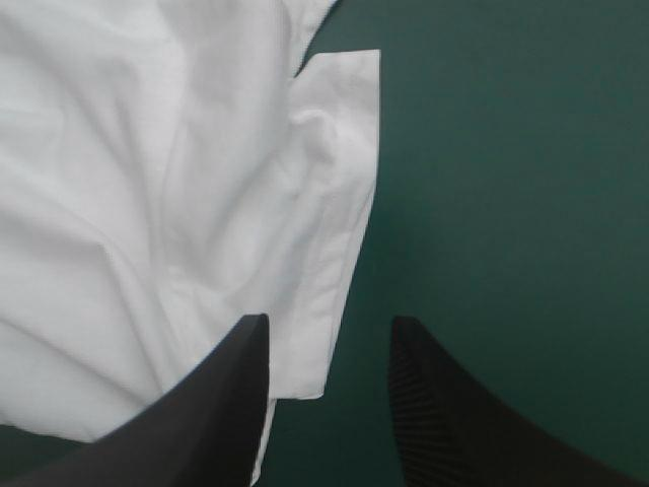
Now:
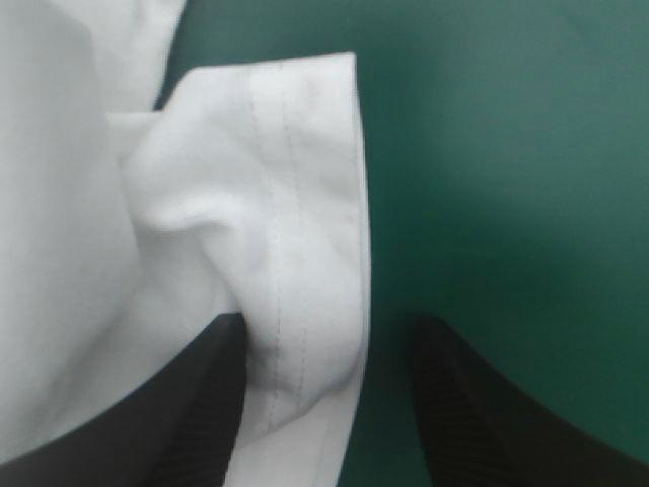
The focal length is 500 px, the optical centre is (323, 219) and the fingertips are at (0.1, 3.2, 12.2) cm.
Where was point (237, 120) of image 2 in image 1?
[332, 72]
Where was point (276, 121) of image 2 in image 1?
[347, 73]
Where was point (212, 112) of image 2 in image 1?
[326, 70]
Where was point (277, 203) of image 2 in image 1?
[341, 114]
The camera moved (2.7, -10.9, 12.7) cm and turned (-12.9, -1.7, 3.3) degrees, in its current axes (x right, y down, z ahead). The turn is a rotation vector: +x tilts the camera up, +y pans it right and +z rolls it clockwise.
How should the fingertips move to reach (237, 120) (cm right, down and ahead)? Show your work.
Same point in image 1: (332, 72)
Lens distortion: small
Corrected for the turn = (332, 72) rotated by (12.9, 1.7, -3.3) degrees = (336, -62)
Parallax in y = -62 - 120 = -182 px
Pixels from centre = -62 - 219 = -281 px
Depth = (focal length * move down - pixels from centre * move ahead) / parallax = (500 * (-10.9) - (-281) * 12.7) / (-182) = (-5450 - (-3568.7)) / (-182) = -1881.3 / (-182) = 10.3 cm
Right of the camera = (x - centre x) * depth / focal length = (237 - 323) * 10.3 / 500 = -1.8 cm
Down from the camera = (y - centre y) * depth / focal length = (120 - 219) * 10.3 / 500 = -2.0 cm
From the fingertips = (right, down, depth) - fingertips = (-1.8, -2.0, 10.3) - (0.1, 3.2, 12.2) = (-1.9, -5.2, -1.9) cm
Would the fingertips close on that exact spot? no
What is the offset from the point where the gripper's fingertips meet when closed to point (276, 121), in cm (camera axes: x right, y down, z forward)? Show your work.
Same point in image 1: (347, 73)
Lens distortion: small
Corrected for the turn = (347, 73) rotated by (12.9, 1.7, -3.3) degrees = (352, -62)
Parallax in y = -62 - 121 = -183 px
Pixels from centre = -62 - 219 = -281 px
Depth = (focal length * move down - pixels from centre * move ahead) / parallax = (500 * (-10.9) - (-281) * 12.7) / (-183) = (-5450 - (-3568.7)) / (-183) = -1881.3 / (-183) = 10.3 cm
Right of the camera = (x - centre x) * depth / focal length = (276 - 323) * 10.3 / 500 = -1.0 cm
Down from the camera = (y - centre y) * depth / focal length = (121 - 219) * 10.3 / 500 = -2.0 cm
From the fingertips = (right, down, depth) - fingertips = (-1.0, -2.0, 10.3) - (0.1, 3.2, 12.2) = (-1.1, -5.2, -1.9) cm
Would the fingertips close on that exact spot? no
